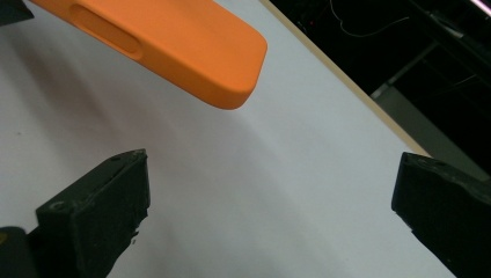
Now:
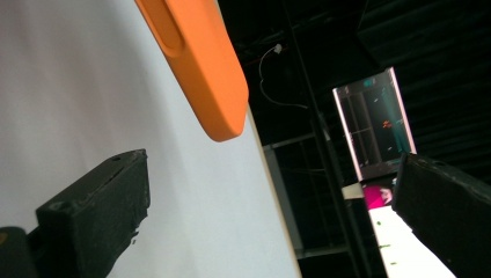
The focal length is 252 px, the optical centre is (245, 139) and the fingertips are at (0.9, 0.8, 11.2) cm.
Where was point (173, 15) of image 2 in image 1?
[117, 25]
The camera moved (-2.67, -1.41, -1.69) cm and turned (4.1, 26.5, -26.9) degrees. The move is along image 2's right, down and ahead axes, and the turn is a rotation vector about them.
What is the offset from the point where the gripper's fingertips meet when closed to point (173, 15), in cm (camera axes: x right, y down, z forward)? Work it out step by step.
Same point in image 1: (117, 25)
Lens distortion: small
Without the rotation = (117, 25) rotated by (-4.1, -26.5, 26.9) degrees = (28, -83)
Disparity in x = 28 − 173 = -145 px
Pixels from centre = 28 − 245 = -217 px
Depth = (focal length × move right − pixels from centre × move ahead) / disparity = (252 × (-2.67) − (-217) × (-1.69)) / (-145) = (-672.84 − 366.73) / (-145) = -1039.57 / (-145) = 7.2 cm
Right of the camera = (x − centre x) × depth / focal length = (173 − 245) × 7.2 / 252 = -2.1 cm
Down from the camera = (y − centre y) × depth / focal length = (15 − 139) × 7.2 / 252 = -3.5 cm
Offset = (right, down, depth) − fingertips = (-2.1, -3.5, 7.2) − (0.9, 0.8, 11.2) = (-3.0, -4.3, -4.0) cm
Between the fingers? no
